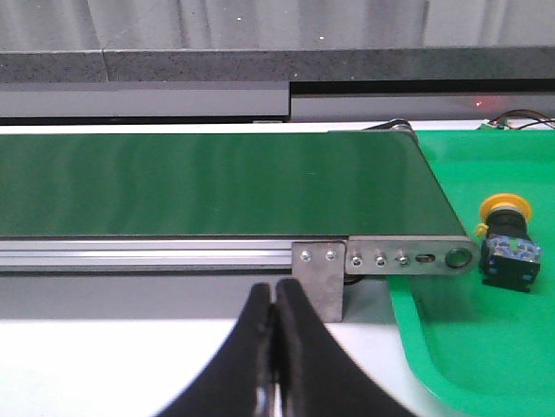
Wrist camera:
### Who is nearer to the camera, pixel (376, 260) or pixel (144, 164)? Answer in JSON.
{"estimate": "pixel (376, 260)"}

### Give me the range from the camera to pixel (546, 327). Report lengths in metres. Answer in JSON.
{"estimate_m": 0.31}

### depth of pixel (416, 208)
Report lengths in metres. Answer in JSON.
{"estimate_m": 0.31}

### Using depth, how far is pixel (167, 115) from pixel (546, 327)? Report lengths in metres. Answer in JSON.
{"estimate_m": 0.47}

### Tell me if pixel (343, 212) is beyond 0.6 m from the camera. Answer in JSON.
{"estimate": false}

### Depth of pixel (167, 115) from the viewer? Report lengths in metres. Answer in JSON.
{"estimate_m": 0.59}

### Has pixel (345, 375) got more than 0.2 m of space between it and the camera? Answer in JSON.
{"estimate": false}

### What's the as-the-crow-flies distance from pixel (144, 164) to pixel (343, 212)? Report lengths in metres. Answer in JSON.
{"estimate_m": 0.16}

